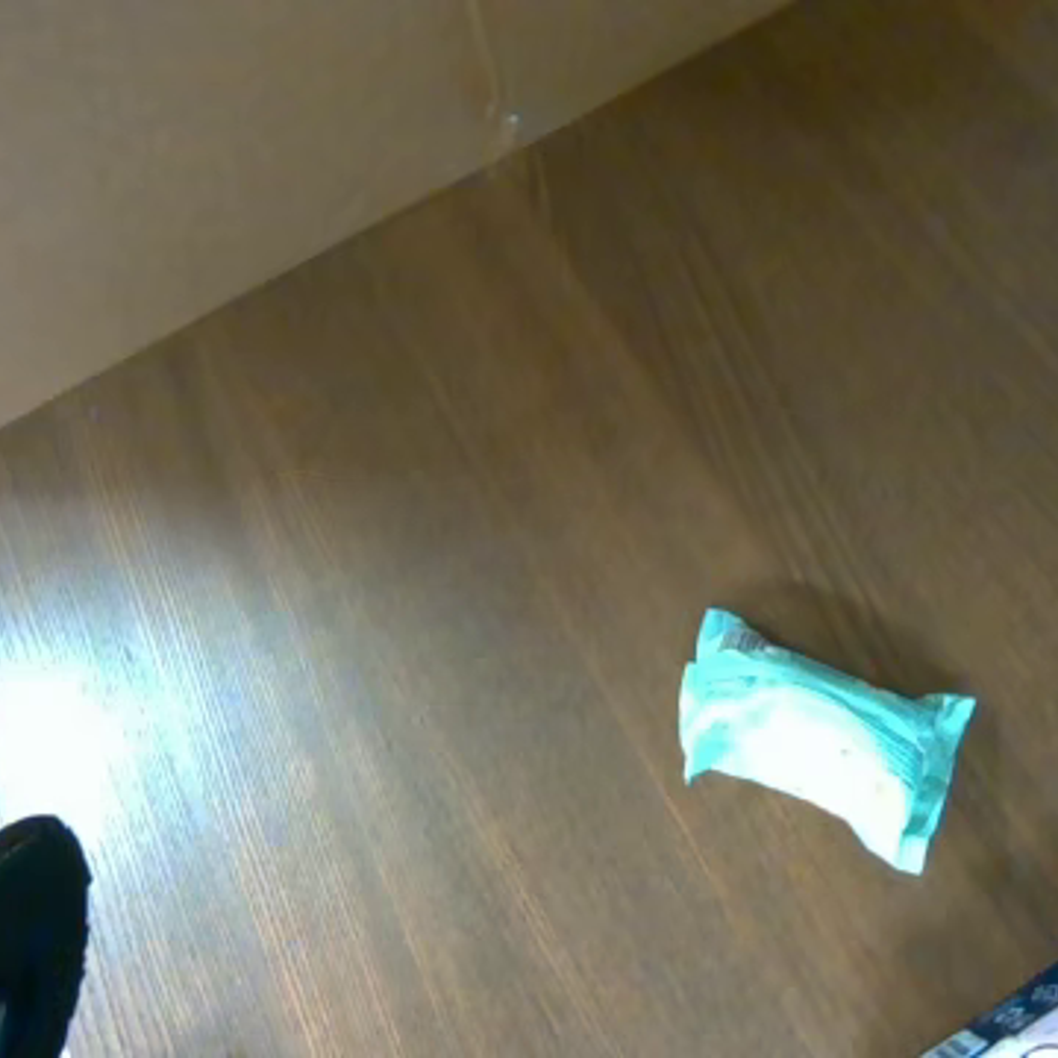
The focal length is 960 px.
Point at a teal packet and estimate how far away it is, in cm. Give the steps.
Pixel: (789, 724)
Endpoints: (680, 694), (946, 787)
Span in pixels = sqrt((946 - 680)^2 + (787 - 694)^2) = 282 px
Physical span: about 11.4 cm
Distance = focal length * physical span / span in pixels = 960 * 11.4 / 282 = 38.8 cm
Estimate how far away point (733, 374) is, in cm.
49.0
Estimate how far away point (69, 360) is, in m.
0.51
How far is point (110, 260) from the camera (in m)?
0.47
